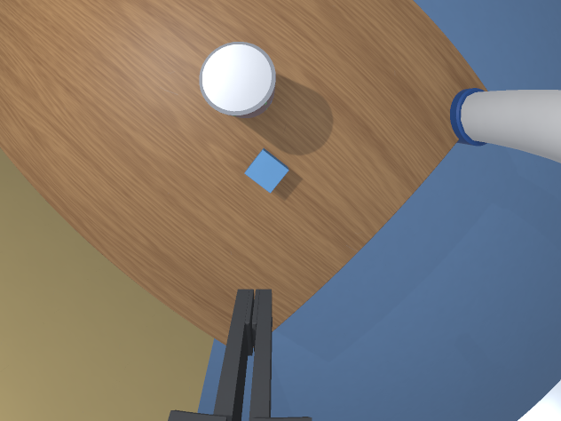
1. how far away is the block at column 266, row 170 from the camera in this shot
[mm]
It's 353mm away.
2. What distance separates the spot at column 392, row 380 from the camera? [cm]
About 155.2cm from the camera.
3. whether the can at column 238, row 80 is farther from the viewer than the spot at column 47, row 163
no
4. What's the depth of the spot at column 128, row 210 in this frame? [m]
The depth is 0.395m.
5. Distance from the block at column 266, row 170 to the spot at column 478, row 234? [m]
I get 1.412m.
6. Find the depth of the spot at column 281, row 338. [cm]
Roughly 139.8cm from the viewpoint.
